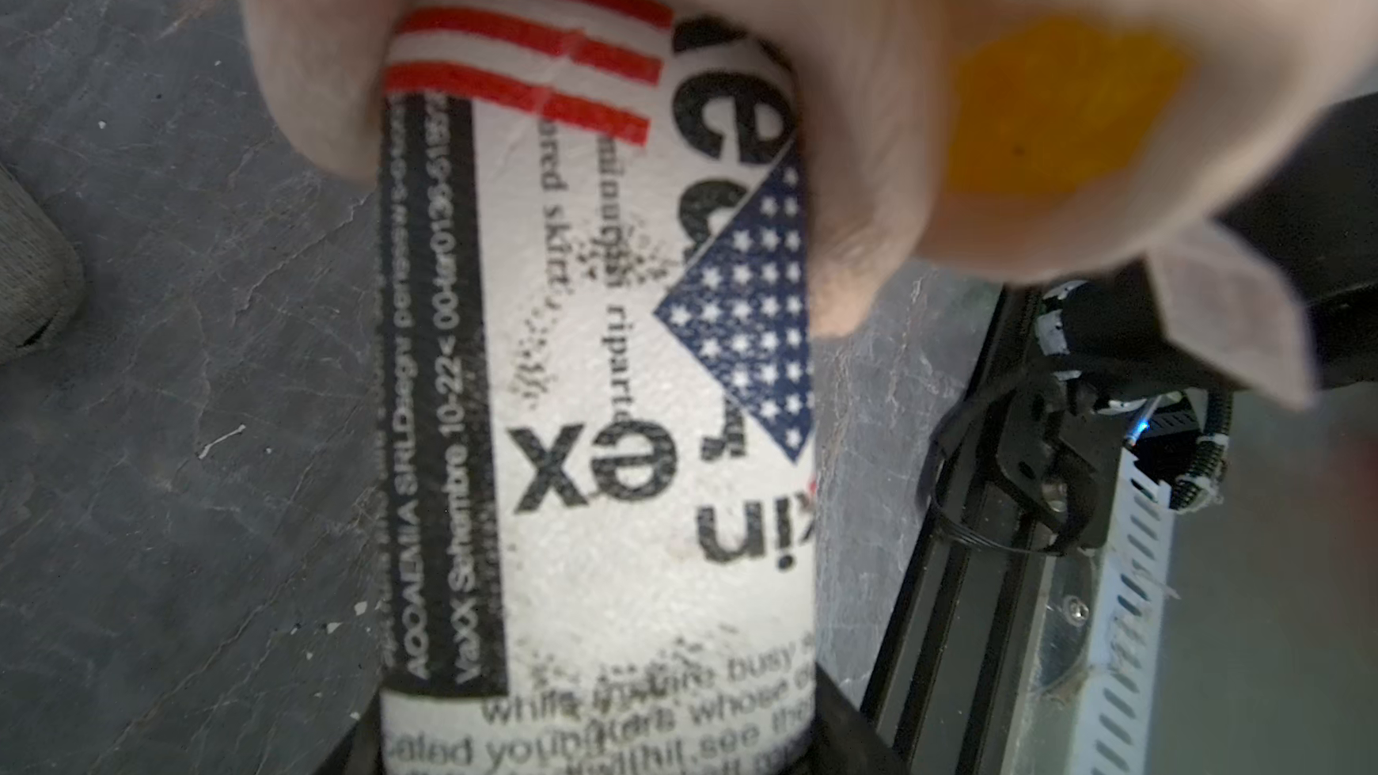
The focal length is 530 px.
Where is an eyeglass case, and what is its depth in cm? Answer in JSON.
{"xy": [601, 424], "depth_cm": 6.2}
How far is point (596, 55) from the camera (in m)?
0.06
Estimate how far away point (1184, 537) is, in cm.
28.6
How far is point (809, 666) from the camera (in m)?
0.07
